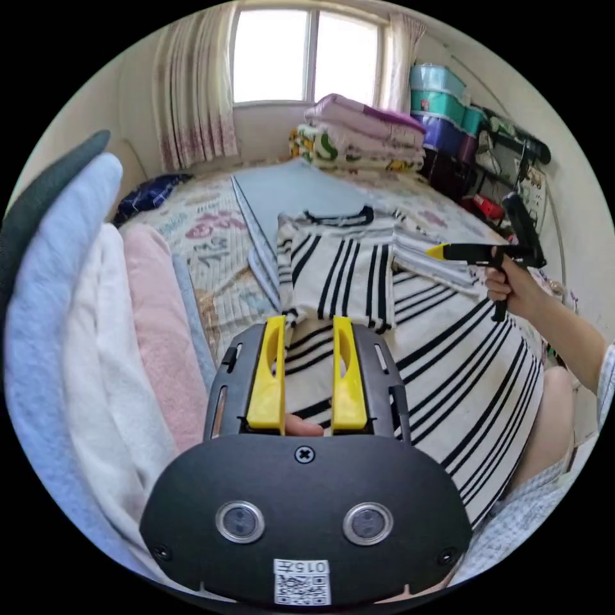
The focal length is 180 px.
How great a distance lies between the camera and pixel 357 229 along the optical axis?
1.525ft

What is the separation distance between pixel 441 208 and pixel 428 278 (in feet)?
2.812

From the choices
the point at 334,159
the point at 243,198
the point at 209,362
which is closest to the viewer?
the point at 209,362

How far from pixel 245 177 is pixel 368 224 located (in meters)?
0.878

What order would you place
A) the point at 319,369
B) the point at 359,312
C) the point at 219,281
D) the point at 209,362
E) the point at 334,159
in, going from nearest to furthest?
1. the point at 209,362
2. the point at 319,369
3. the point at 359,312
4. the point at 219,281
5. the point at 334,159

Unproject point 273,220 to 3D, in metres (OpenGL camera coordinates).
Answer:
(-0.112, 0.282, -0.495)

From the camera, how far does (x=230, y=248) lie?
1.443 ft

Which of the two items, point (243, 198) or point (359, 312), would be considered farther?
point (243, 198)

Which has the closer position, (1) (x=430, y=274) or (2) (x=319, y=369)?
(2) (x=319, y=369)

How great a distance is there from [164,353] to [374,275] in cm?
36.6

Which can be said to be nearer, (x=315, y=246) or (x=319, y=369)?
(x=319, y=369)

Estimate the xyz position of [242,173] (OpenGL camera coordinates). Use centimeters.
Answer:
(-46.7, 96.5, -96.4)

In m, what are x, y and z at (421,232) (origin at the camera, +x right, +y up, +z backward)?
(0.373, 0.268, -0.495)

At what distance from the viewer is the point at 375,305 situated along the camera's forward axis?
31.0cm

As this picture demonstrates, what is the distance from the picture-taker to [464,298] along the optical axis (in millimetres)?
347

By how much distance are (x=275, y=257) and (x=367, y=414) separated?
0.385m

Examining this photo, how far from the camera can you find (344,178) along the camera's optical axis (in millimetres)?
916

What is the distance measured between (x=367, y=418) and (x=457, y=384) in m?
0.295

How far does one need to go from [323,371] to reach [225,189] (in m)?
1.036

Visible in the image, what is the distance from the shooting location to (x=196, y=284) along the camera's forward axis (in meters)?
0.367

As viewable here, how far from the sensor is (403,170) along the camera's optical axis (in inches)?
43.14

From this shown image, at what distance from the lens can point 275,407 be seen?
6.5 centimetres

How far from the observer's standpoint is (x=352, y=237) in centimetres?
43.9
